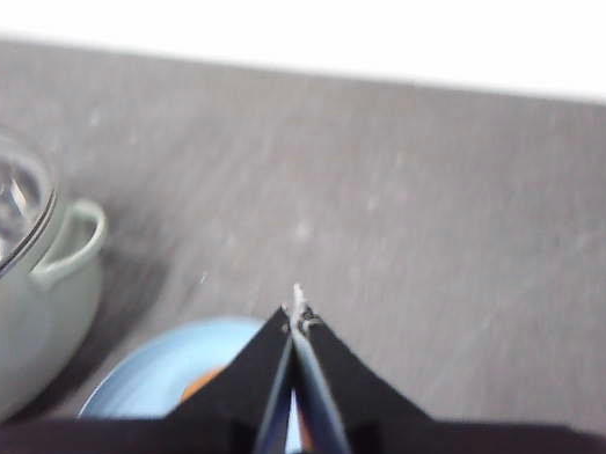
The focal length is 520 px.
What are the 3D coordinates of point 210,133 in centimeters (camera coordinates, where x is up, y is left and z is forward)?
(12.1, 12.0, 67.5)

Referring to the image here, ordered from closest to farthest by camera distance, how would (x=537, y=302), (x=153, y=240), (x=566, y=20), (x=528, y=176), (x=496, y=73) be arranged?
(x=537, y=302) < (x=153, y=240) < (x=528, y=176) < (x=566, y=20) < (x=496, y=73)

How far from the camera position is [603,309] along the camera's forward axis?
46.0 centimetres

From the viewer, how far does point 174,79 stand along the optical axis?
779 millimetres

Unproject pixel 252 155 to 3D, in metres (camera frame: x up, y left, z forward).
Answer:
(0.088, 0.063, 0.639)

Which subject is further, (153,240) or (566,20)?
(566,20)

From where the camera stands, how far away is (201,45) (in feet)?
2.727

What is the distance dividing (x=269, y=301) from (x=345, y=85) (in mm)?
394

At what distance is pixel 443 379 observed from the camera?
41.9 centimetres

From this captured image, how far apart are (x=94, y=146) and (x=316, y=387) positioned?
645 mm

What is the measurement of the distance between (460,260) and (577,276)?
10.3 cm

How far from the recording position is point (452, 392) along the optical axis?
41.1cm

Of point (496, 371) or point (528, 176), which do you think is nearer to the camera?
point (496, 371)

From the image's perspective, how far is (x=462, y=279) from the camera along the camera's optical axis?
490mm

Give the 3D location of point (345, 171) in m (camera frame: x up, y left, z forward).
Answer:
(0.065, -0.050, 0.611)

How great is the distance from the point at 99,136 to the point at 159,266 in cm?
26.4

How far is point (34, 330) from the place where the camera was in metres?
0.369

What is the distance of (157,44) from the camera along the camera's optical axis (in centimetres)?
85.3

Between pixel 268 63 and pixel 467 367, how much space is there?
562mm

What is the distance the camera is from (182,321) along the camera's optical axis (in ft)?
1.527

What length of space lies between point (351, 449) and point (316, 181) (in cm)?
53.6

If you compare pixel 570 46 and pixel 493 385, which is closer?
pixel 493 385

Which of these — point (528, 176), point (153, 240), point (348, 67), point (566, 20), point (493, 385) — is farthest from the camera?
point (348, 67)
